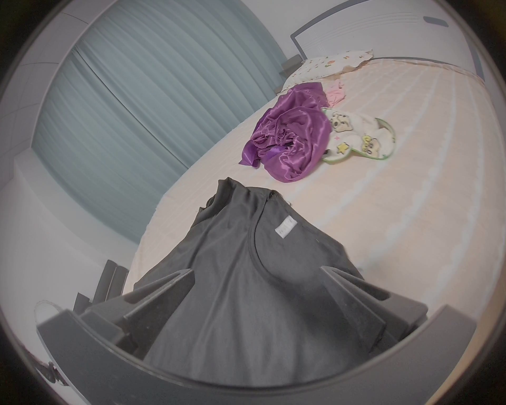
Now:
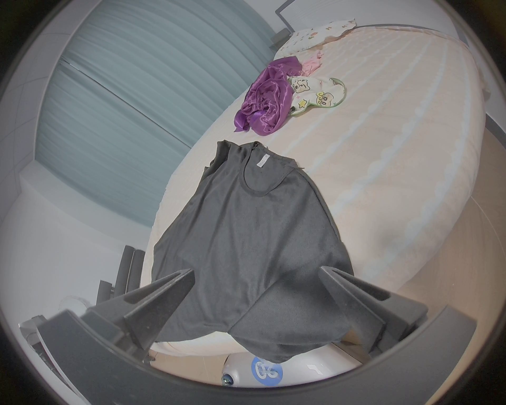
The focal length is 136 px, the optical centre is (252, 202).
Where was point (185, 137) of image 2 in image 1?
[183, 156]
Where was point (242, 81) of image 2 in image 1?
[249, 106]
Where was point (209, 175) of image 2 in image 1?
[205, 220]
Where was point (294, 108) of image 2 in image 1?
[329, 152]
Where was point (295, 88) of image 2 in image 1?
[334, 124]
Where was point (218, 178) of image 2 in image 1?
[216, 230]
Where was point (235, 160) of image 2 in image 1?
[242, 211]
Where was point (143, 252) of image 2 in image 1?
[125, 272]
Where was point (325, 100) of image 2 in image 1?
[371, 147]
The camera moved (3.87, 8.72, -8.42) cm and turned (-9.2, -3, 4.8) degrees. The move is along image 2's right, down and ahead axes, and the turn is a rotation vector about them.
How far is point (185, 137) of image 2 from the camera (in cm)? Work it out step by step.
Same point in image 1: (183, 156)
Lens distortion: too large to triangulate
Depth by eye ≈ 141.9 cm
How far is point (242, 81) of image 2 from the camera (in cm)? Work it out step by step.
Same point in image 1: (249, 106)
Lens distortion: too large to triangulate
Depth by eye ≈ 120.9 cm
